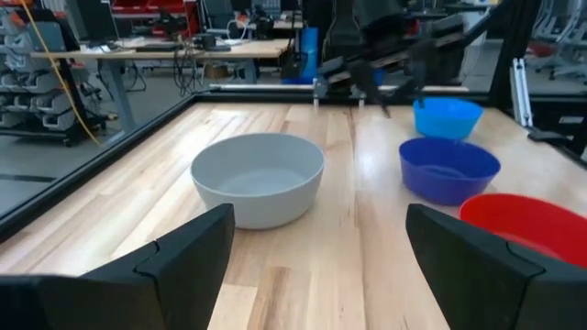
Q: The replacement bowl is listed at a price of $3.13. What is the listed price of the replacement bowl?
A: The listed price of the replacement bowl is $3.13.
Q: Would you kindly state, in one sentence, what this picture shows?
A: The picture shows four bowls, coloured grey, light blue, dark blue and red, on a wooden table in a workshop-like room, with dark gripper fingers in the foreground.
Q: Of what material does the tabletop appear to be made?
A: The tabletop appears to be made of wood.
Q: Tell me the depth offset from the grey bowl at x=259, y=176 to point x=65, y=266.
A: -0.136 meters
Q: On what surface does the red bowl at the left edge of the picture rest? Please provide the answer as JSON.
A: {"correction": "The red bowl is at the right edge of the picture, not the left.", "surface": "tabletop"}
